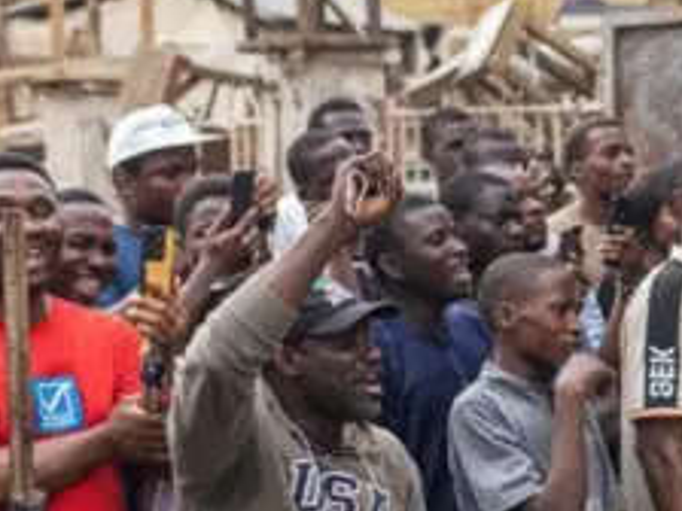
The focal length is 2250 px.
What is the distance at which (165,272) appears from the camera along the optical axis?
5268 mm

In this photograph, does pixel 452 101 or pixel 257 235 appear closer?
pixel 257 235

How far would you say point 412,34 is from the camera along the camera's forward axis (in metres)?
19.8

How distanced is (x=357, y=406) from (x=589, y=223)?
9.26ft

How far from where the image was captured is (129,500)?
5072 mm

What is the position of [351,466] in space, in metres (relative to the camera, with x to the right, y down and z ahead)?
(0.02, 0.45, 4.78)

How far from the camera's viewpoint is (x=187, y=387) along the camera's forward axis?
436 cm

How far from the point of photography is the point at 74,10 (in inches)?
744

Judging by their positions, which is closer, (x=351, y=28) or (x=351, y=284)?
(x=351, y=284)

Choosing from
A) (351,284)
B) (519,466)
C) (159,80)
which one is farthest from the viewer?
(159,80)

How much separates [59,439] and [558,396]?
3.64 feet

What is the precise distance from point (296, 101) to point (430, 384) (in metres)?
9.85

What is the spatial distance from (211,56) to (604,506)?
11558 mm

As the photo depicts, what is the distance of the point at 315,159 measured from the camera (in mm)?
7029

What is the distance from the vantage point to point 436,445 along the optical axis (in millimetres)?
5621

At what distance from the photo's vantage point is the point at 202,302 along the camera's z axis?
4.87 metres

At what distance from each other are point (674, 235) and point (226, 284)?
5.04 feet

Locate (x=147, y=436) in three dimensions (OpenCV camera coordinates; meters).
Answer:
(-0.41, 0.38, 4.73)

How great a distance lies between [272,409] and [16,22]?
13.9 m

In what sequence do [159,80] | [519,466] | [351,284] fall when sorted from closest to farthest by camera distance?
[519,466] < [351,284] < [159,80]

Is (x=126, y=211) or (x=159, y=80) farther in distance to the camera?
(x=159, y=80)

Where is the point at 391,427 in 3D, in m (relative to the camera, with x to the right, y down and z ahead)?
(0.13, 0.43, 5.64)

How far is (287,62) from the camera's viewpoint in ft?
50.2
